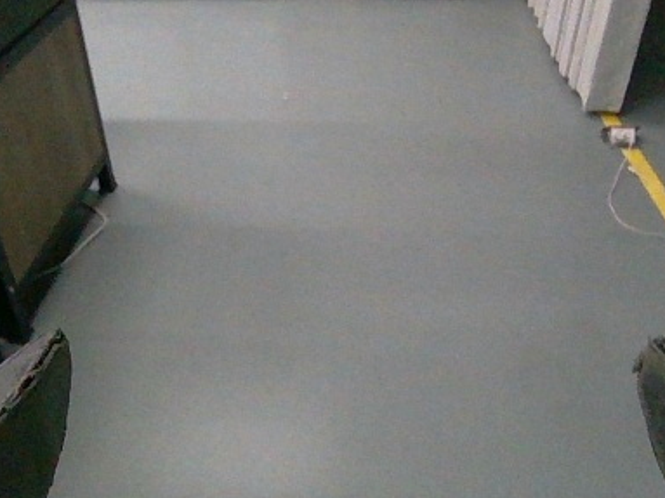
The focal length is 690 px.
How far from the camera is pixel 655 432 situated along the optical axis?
10.1 cm

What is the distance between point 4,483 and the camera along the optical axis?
8.0cm

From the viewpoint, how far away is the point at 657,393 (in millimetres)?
99

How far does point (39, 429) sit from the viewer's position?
87 millimetres
